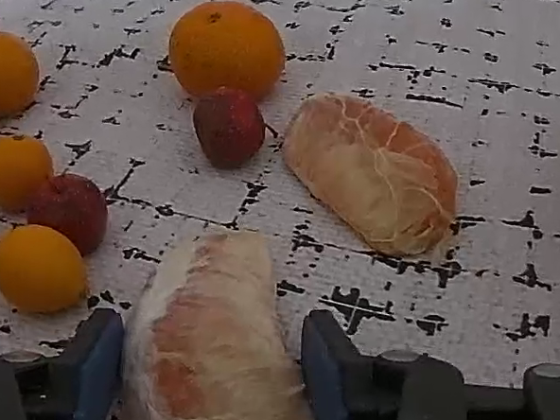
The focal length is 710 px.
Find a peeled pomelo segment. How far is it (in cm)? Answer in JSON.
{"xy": [366, 162], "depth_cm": 20.4}
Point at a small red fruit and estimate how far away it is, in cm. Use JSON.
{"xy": [230, 124], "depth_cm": 22.5}
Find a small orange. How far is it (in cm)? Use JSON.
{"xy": [219, 43], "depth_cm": 24.8}
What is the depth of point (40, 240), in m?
0.18
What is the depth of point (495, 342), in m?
0.16
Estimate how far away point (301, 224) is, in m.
0.21
